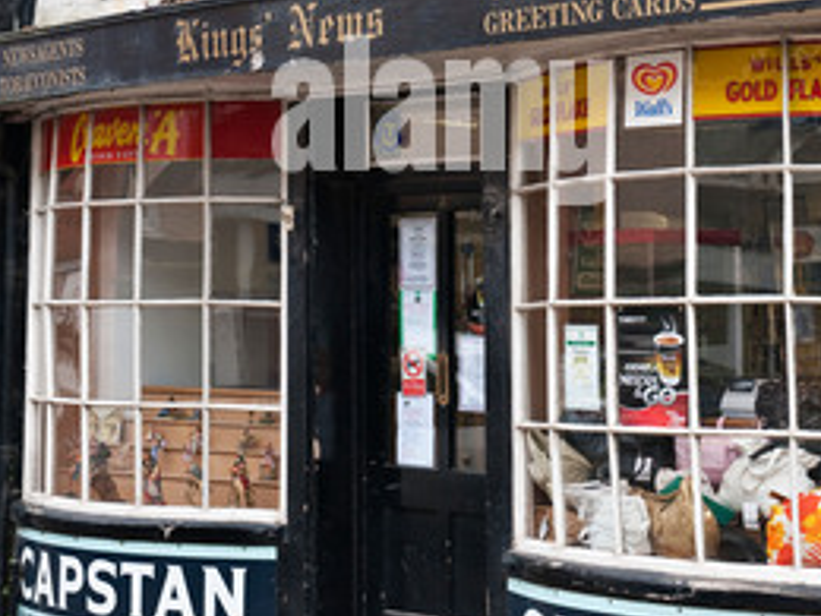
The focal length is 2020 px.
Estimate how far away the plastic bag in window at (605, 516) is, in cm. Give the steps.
Edge pixels: (577, 519), (650, 519)
Real size: about 28.2 cm
Apparent size = 650 - 577 = 73 px
Depth = focal length * real size / apparent size = 2020 * 28.2 / 73 = 780.3 cm
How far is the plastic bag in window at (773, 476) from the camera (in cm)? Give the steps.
Edge pixels: (720, 483), (814, 483)
Real size: about 33.9 cm
Apparent size = 814 - 720 = 94 px
Depth = focal length * real size / apparent size = 2020 * 33.9 / 94 = 728.5 cm
